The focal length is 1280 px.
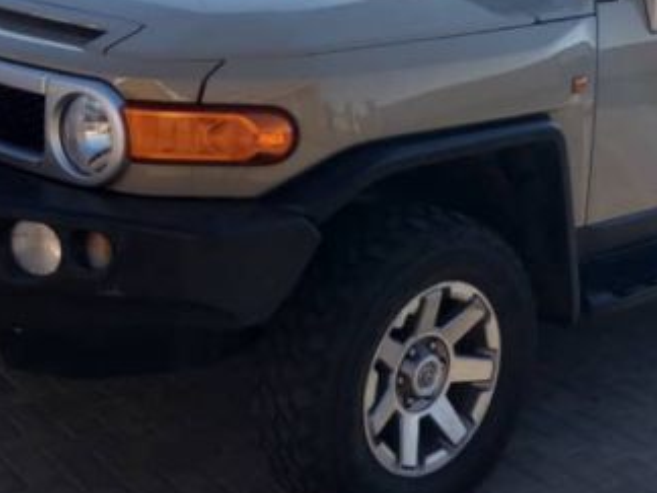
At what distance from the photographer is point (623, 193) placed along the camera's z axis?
419 cm

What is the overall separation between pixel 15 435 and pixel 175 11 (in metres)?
1.65

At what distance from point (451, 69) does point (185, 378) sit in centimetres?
179

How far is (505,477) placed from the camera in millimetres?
4098

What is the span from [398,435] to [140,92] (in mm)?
1254

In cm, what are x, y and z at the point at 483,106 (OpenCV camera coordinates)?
(44, -40, 358)

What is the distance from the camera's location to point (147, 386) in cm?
467

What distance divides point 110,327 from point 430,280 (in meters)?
0.87

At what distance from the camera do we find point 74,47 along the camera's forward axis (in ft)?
10.9

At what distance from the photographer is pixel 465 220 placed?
12.0ft

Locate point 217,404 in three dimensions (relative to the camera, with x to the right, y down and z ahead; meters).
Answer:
(-0.38, 0.54, 4.53)

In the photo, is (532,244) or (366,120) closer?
(366,120)

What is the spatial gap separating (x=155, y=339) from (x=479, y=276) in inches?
37.1

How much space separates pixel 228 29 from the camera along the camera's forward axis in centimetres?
325

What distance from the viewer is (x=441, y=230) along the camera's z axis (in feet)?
11.6

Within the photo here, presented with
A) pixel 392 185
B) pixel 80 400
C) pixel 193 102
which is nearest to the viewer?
pixel 193 102

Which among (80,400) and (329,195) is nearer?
(329,195)

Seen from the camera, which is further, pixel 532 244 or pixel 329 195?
pixel 532 244

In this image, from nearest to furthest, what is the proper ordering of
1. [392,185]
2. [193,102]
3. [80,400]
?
[193,102] → [392,185] → [80,400]

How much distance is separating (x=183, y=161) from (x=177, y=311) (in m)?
0.37

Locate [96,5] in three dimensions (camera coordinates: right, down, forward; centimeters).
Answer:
(-64, -67, 352)

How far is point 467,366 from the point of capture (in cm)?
376

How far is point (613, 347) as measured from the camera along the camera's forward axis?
5181mm
